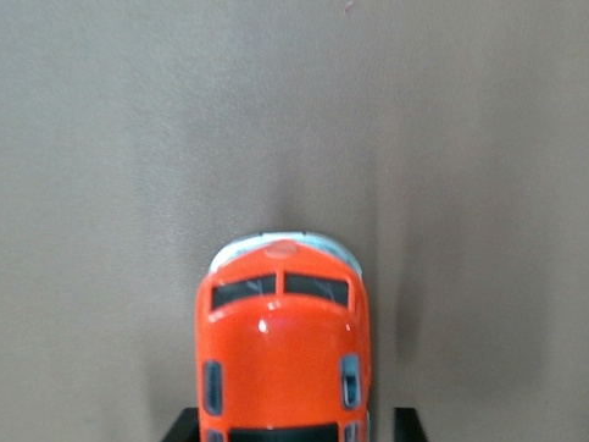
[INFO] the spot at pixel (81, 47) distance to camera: 160 millimeters.
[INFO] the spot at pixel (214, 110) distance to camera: 161 millimeters.
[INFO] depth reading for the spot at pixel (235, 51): 160 millimeters.
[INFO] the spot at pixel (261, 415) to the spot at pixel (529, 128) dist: 129 millimeters.
